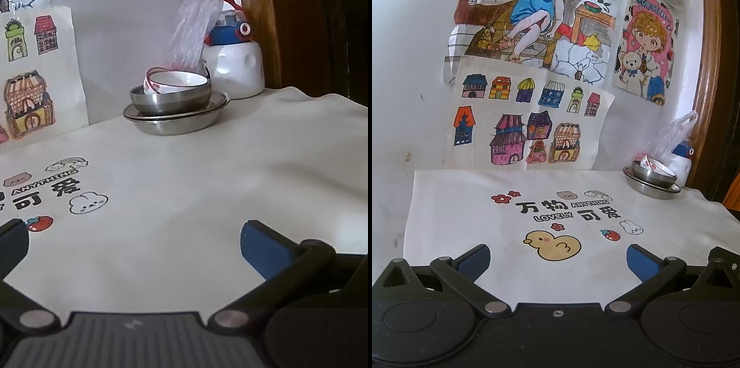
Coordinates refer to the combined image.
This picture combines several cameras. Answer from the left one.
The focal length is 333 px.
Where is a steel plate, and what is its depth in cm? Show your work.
Location: (176, 118)
Endpoints: (133, 122), (222, 109)
Size in pixels = sqrt((222 - 133)^2 + (122 - 109)^2) = 90 px
Actual size: about 13.4 cm
Distance = focal length * actual size / size in pixels = 333 * 13.4 / 90 = 49.6 cm
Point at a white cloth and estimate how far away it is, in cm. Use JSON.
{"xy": [265, 172], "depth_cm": 33.1}
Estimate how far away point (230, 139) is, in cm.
42.8
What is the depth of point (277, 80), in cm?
62.3
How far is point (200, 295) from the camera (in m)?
0.200
